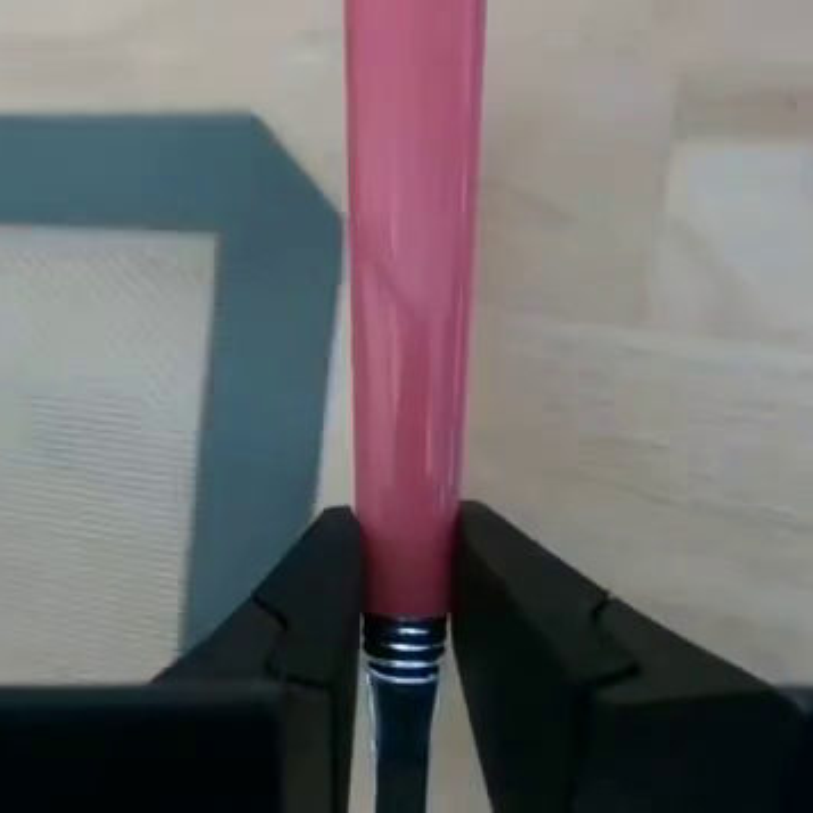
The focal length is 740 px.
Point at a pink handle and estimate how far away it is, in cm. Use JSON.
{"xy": [417, 30], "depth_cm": 8.7}
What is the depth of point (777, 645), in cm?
12.6
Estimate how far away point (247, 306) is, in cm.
15.2
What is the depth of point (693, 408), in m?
0.130
